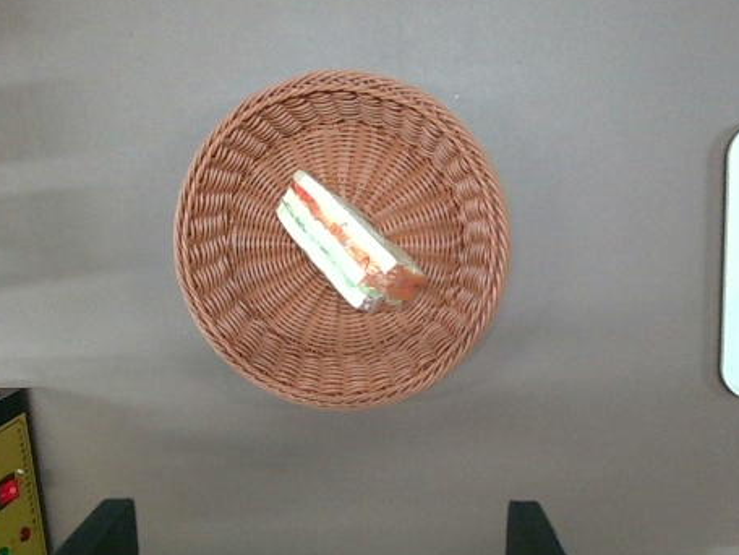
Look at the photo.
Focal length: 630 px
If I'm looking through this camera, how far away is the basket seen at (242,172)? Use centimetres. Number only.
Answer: 57.4
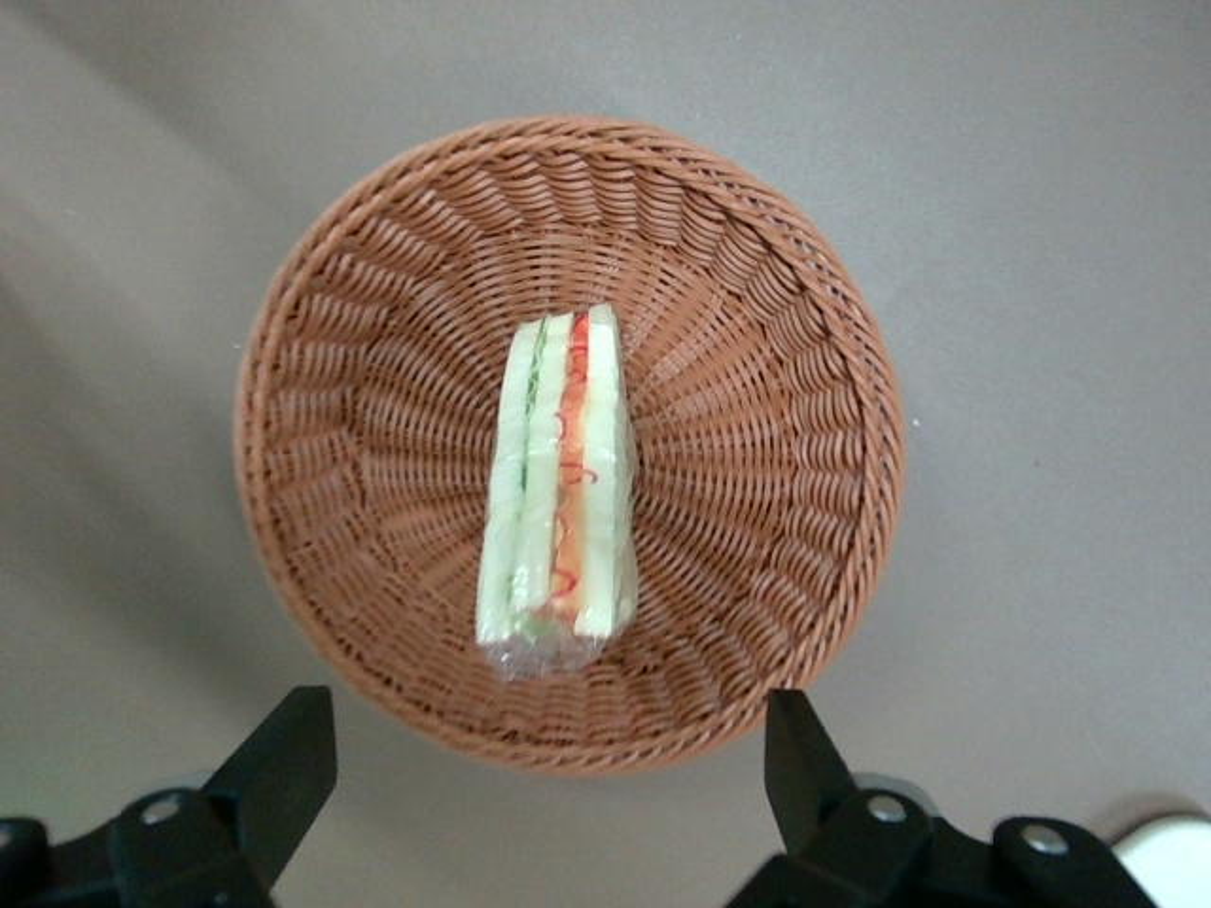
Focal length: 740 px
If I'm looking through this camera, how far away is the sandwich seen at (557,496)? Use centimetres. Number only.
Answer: 27.4
